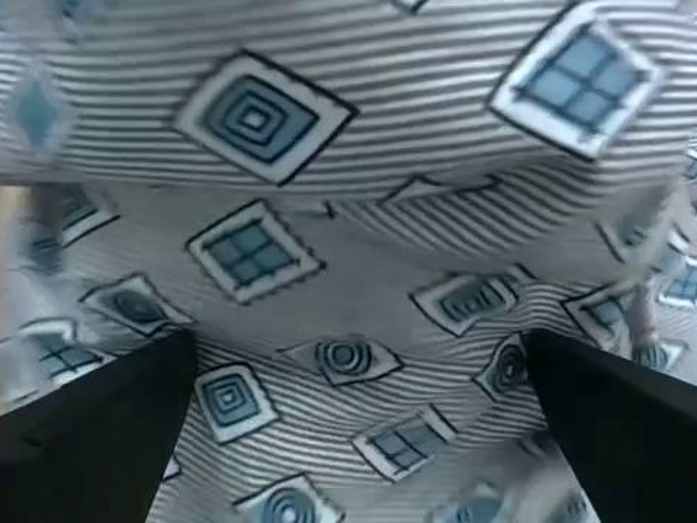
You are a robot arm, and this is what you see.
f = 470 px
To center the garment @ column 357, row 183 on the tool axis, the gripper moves 5mm to the left and 43mm up.
